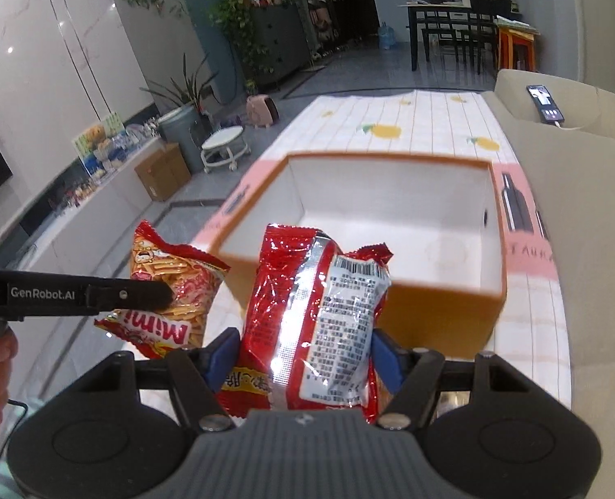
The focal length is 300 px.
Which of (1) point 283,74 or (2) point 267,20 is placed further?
(1) point 283,74

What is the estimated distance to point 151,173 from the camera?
4.982ft

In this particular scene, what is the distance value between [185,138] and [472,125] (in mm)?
1548

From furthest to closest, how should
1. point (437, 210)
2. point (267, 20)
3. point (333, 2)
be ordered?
point (333, 2) > point (267, 20) > point (437, 210)

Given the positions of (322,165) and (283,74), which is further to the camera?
(283,74)

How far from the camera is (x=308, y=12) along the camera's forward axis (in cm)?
384.5

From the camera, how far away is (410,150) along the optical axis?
604 millimetres

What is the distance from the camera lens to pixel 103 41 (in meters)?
1.314

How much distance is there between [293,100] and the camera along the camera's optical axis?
8.232 feet

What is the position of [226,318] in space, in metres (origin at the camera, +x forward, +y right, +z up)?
(0.398, -0.110, -0.093)

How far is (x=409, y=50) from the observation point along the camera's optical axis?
11.233 ft

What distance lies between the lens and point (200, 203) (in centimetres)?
149.7

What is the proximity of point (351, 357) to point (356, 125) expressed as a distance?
0.744 meters

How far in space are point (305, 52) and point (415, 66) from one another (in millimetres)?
1505

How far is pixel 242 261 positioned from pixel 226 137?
1526mm

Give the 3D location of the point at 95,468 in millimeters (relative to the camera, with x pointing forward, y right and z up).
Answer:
(34, -38, -38)

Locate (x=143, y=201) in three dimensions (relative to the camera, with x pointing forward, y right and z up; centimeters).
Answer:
(163.1, -98.0, 29.8)

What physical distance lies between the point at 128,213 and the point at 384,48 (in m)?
4.260

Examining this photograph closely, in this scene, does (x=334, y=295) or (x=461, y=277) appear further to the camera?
(x=461, y=277)

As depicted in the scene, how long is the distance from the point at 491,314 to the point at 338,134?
632 mm

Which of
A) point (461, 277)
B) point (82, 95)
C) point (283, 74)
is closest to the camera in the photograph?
point (461, 277)

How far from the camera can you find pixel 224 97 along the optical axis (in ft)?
8.579

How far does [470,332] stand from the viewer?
0.240 m
